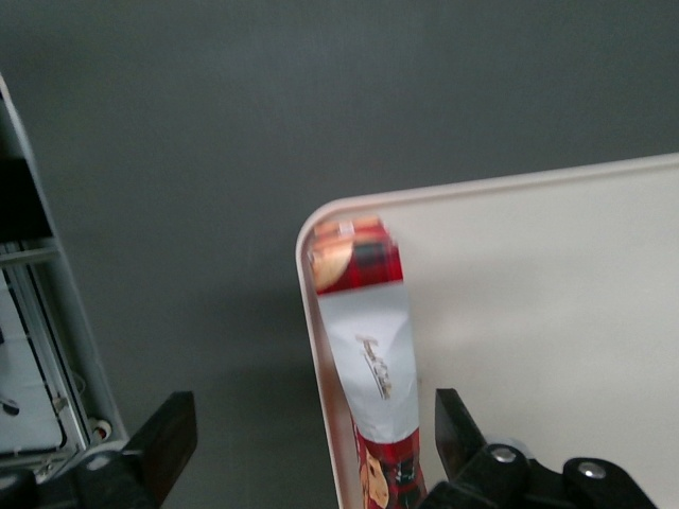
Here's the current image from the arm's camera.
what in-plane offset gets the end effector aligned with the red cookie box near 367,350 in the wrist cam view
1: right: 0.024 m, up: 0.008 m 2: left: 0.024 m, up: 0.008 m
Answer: 1
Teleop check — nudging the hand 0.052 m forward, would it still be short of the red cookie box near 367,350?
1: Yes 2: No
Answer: 2
